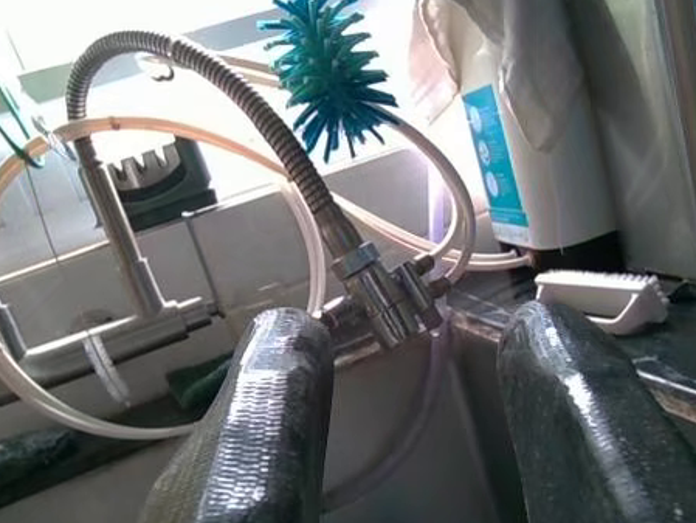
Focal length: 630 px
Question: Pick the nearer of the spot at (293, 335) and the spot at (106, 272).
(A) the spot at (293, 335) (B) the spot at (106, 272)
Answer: A

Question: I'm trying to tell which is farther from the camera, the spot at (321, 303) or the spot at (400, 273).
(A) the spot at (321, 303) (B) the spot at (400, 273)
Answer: A

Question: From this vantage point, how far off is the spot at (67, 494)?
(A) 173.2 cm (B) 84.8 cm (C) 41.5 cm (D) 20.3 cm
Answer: C

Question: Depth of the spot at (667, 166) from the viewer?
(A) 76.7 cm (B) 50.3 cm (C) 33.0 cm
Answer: C

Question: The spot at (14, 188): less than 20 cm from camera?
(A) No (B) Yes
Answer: A

